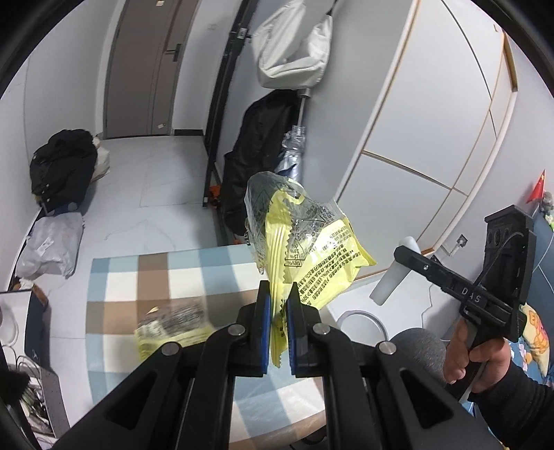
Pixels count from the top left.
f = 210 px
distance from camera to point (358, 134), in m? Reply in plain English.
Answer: By my estimate, point (358, 134) is 0.38 m from the camera.
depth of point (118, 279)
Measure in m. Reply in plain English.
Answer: The z-distance from the camera to point (118, 279) is 0.30 m.
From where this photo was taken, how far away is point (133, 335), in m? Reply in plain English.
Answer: Relative to the camera, point (133, 335) sits at a depth of 0.24 m.
